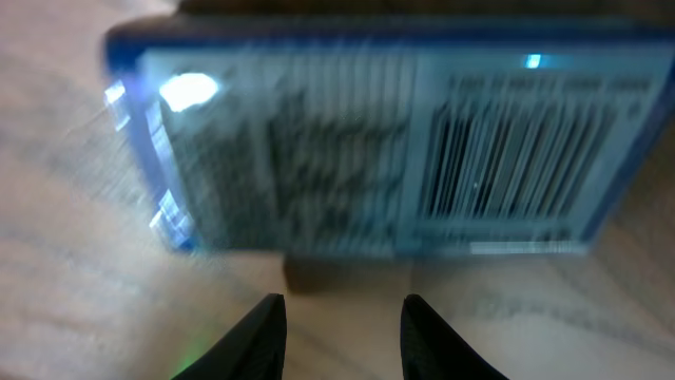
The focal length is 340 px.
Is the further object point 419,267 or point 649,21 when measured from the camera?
point 419,267

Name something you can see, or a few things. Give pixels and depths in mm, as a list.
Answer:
- blue packet (368,137): 47 mm

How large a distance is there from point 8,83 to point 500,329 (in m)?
0.140

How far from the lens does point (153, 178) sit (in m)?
0.052

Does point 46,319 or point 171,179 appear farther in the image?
point 46,319

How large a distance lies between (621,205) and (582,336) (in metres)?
0.055

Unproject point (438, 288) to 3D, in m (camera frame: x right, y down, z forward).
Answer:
(0.028, 0.028, 0.098)

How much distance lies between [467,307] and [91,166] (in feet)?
0.349

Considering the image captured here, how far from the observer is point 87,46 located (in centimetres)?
6.2

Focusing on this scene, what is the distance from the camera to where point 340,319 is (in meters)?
0.108

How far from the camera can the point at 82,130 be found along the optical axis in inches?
2.81

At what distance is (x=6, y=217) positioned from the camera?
0.282 ft

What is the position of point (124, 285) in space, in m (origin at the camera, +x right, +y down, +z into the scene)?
(-0.064, 0.028, 0.101)

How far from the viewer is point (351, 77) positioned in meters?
0.043

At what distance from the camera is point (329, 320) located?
0.108 metres

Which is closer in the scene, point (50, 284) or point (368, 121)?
point (368, 121)

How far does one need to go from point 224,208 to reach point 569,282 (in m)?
0.095

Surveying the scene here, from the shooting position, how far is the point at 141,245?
91 millimetres
